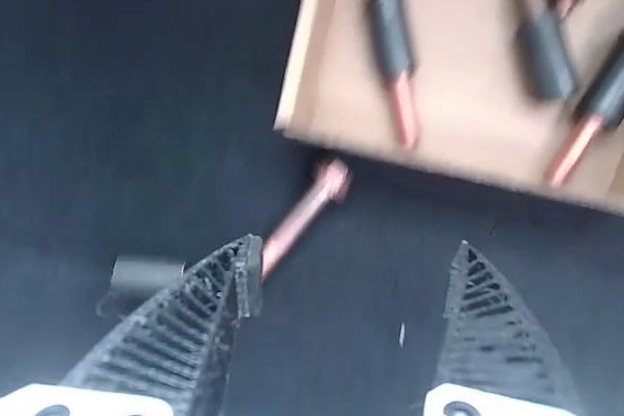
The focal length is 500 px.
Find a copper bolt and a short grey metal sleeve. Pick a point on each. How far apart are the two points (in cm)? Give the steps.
Copper bolt: pixel (589, 125), depth ≈ 19.9 cm
Short grey metal sleeve: pixel (545, 57), depth ≈ 19.7 cm
Gap across the image ≈ 3.2 cm
Depth gap = 19.9 - 19.7 = 0.2 cm
Straight-line distance = sqrt(gap across the image^2 + depth gap^2) = sqrt(3.2^2 + 0.2^2) = 3.2 cm
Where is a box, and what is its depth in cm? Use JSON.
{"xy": [487, 133], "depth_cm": 21.4}
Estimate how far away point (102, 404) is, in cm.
7.3
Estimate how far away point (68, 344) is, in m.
0.249
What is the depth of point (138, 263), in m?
0.229
